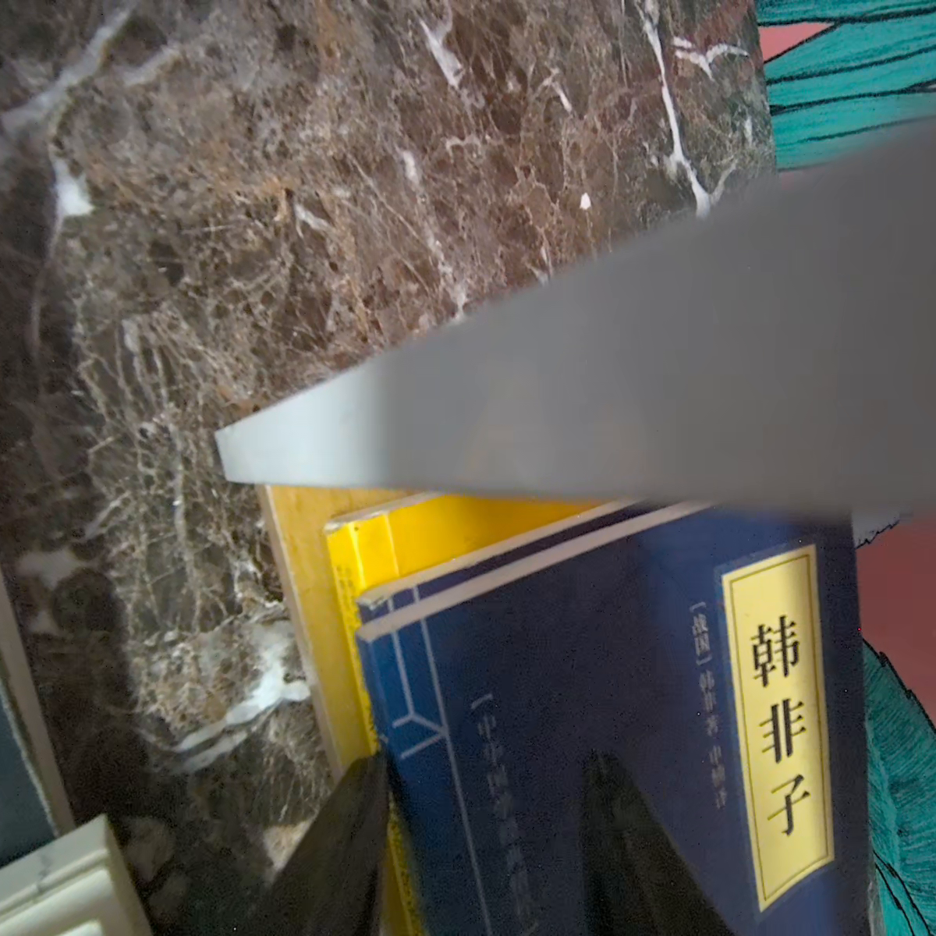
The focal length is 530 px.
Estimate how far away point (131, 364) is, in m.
0.13
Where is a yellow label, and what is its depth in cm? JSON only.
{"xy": [781, 726], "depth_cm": 13.9}
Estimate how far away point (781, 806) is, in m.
0.14
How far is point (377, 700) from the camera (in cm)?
9.2
